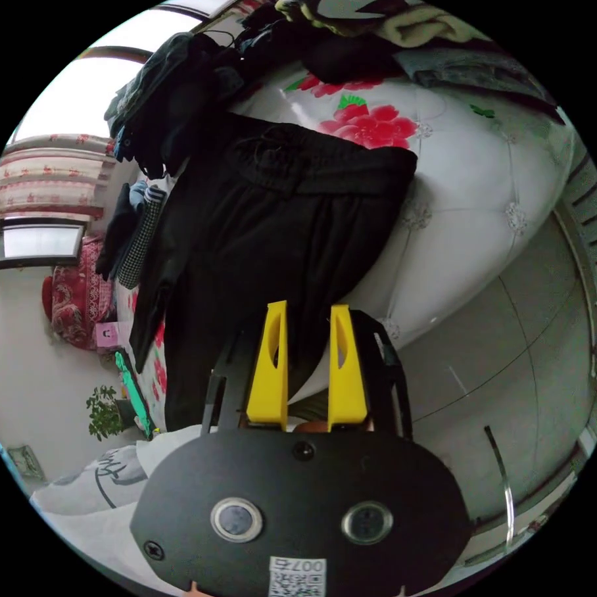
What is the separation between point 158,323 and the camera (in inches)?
18.03

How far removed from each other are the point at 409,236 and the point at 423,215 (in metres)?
0.028

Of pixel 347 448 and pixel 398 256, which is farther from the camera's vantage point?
pixel 398 256

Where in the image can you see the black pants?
[270,236]

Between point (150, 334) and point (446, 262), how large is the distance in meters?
0.748

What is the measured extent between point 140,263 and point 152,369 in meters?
0.420

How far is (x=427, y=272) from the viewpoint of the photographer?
151mm

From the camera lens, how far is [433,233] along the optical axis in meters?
0.143

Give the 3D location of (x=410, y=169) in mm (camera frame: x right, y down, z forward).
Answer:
(106, -124, 132)

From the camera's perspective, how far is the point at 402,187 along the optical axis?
141mm

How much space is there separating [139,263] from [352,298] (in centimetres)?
79.0

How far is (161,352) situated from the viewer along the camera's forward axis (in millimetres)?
474

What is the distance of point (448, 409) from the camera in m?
0.769

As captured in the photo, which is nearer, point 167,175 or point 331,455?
point 331,455

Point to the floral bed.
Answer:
(480,203)

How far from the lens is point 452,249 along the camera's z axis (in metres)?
0.136

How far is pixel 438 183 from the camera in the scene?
0.447ft

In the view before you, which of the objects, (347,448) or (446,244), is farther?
(446,244)

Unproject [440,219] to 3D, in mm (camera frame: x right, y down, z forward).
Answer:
(137, -79, 139)
